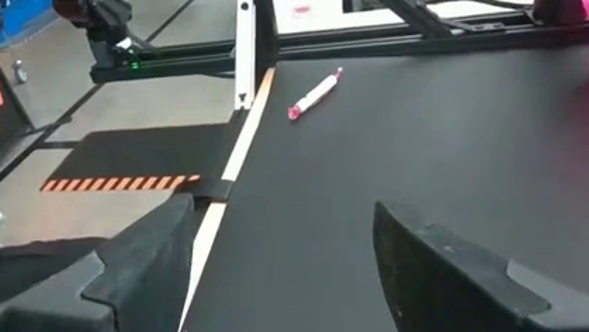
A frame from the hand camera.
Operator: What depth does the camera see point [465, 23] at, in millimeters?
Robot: Roughly 601 millimeters.
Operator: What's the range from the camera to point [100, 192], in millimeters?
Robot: I'd say 1880 millimeters.
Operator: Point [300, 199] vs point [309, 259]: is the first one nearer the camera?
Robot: Nope.
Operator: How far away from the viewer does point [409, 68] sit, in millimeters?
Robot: It's about 555 millimeters away.
